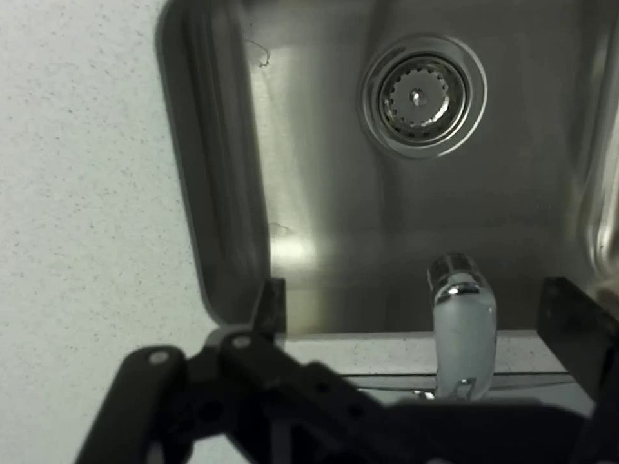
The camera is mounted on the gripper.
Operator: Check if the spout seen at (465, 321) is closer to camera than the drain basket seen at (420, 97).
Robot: yep
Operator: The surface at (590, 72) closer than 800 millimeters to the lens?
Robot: yep
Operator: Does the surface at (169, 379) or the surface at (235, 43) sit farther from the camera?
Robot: the surface at (235, 43)
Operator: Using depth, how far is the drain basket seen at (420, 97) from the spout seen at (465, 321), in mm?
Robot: 317 millimeters
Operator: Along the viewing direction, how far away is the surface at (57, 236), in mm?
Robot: 360 millimeters
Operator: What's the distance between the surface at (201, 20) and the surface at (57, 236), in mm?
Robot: 193 millimeters
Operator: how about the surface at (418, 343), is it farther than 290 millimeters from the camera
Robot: yep
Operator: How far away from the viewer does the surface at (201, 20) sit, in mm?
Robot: 351 millimeters
